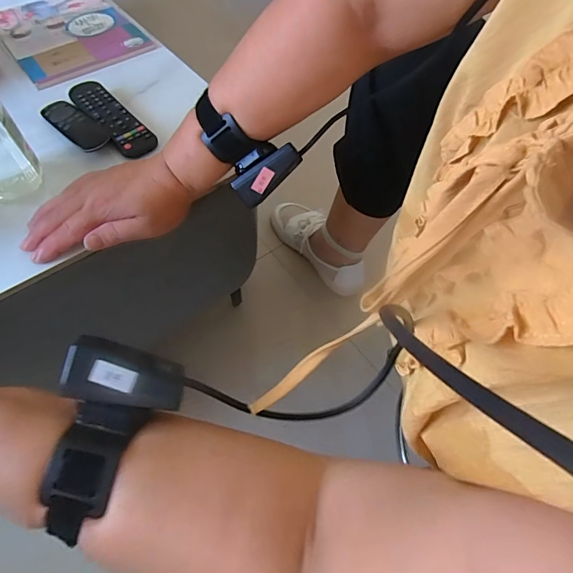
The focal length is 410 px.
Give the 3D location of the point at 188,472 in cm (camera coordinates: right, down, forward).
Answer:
(-5.4, 9.6, 23.0)

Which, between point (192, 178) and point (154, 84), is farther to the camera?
point (154, 84)

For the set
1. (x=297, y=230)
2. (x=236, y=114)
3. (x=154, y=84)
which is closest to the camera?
(x=236, y=114)

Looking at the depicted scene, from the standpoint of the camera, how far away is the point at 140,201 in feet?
1.19

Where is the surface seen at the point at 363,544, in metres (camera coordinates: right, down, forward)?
(0.031, 0.106, 0.195)

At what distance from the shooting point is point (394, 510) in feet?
0.63

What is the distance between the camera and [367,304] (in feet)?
0.83

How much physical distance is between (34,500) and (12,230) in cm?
27.8

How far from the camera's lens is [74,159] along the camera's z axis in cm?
45.1

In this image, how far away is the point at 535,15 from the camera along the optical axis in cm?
18.9

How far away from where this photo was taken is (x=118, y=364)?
0.800 feet

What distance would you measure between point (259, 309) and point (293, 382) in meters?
0.54

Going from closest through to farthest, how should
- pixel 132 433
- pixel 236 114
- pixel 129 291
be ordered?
1. pixel 132 433
2. pixel 236 114
3. pixel 129 291

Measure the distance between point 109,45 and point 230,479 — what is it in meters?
0.62

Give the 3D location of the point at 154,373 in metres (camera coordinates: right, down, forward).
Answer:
(-0.082, 0.051, 0.257)

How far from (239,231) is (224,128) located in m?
0.29

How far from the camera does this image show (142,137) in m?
0.45

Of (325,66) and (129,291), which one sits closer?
(325,66)

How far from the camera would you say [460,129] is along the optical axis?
9.58 inches

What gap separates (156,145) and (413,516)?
1.400ft

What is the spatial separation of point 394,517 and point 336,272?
0.61 metres

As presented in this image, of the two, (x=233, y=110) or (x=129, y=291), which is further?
(x=129, y=291)

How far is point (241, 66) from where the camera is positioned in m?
0.32
